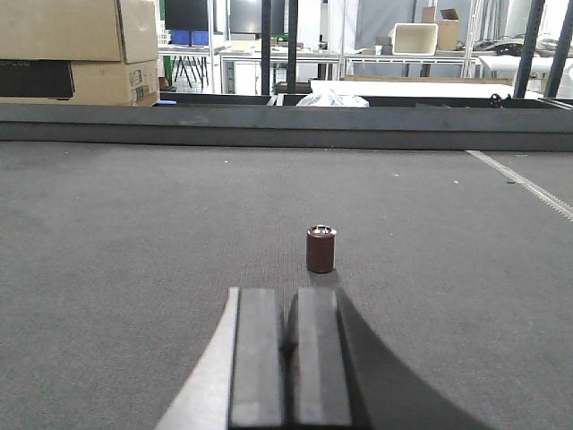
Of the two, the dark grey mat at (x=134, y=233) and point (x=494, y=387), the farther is the dark grey mat at (x=134, y=233).
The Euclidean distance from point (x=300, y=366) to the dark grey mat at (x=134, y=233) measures 48.5 cm.
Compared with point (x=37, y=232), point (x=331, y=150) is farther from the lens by 36.2 cm.
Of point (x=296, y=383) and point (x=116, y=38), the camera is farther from point (x=116, y=38).
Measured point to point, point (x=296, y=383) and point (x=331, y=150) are 82.9 cm apart.
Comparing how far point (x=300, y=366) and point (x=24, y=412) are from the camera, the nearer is point (x=300, y=366).
